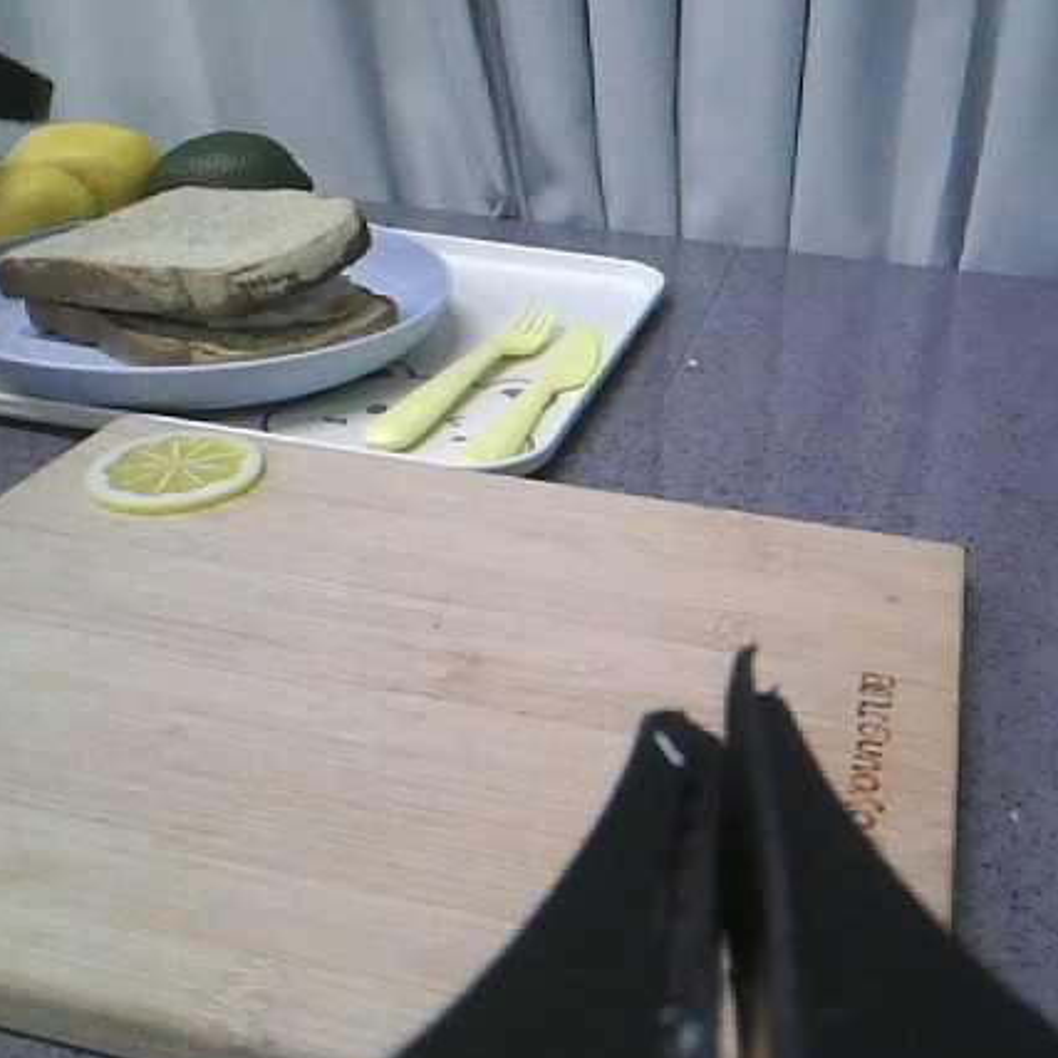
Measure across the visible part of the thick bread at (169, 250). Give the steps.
Actual size ≈ 14.9 cm
Edge pixels: (24, 244), (355, 259)
Size in the image = √((355 - 24)² + (259 - 244)²) = 331 px
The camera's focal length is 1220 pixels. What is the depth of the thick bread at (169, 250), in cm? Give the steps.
Distance = focal length · actual size / size in the image = 1220 · 14.9 / 331 = 54.9 cm
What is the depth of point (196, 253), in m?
0.52
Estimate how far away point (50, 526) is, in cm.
41.1
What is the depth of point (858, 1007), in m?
0.07
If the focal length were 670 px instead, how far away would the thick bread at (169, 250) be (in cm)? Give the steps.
Distance = focal length · actual size / size in the image = 670 · 14.9 / 331 = 30.2 cm
